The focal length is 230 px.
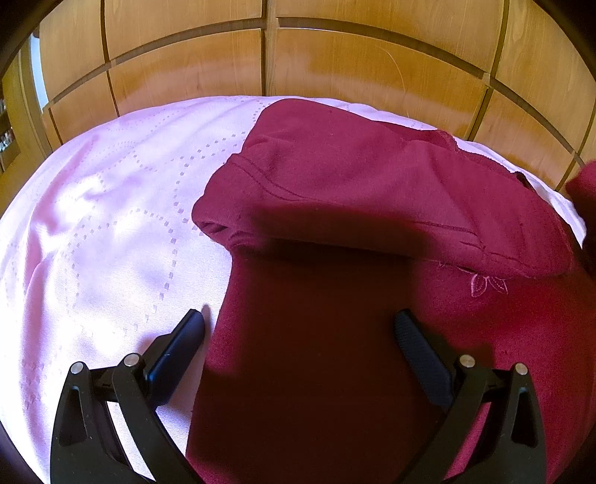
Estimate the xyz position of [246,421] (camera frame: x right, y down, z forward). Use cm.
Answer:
(-1.9, 6.6, 6.7)

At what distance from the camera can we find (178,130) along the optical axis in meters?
0.228

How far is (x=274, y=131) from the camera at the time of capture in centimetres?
14.8

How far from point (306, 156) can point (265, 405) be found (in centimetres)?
13.3

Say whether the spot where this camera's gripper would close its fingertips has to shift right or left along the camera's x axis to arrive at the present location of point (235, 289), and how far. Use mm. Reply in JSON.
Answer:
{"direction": "left", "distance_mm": 30}

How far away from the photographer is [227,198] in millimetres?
118

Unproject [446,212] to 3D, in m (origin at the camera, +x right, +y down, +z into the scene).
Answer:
(0.091, -0.022, 0.117)

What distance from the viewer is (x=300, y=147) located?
0.451 ft

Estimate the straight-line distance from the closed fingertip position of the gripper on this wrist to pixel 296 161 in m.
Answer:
0.087

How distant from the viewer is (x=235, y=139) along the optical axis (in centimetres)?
20.9

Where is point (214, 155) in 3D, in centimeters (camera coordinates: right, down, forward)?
(-7.7, -8.6, 19.0)

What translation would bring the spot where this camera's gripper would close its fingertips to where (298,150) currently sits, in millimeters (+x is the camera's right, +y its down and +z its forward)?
(1, -97, 6)

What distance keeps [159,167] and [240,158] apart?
114mm

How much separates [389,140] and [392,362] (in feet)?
0.477

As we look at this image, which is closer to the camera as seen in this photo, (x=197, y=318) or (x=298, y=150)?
(x=197, y=318)

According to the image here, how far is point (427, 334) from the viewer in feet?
0.250

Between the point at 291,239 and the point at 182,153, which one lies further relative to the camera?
the point at 182,153

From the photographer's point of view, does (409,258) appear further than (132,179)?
No

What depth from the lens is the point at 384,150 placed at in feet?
0.459

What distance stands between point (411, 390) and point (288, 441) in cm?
5.6

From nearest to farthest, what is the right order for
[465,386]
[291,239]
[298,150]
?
1. [465,386]
2. [291,239]
3. [298,150]

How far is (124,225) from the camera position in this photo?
0.441 feet

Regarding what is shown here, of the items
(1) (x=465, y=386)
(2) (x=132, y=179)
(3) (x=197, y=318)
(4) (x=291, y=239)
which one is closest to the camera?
(1) (x=465, y=386)

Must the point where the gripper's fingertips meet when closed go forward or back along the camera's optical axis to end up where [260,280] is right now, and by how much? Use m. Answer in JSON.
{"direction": "back", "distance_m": 0.021}

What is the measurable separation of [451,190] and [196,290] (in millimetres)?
169

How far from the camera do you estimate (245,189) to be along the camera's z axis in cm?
12.1

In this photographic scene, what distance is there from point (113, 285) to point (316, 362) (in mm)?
123
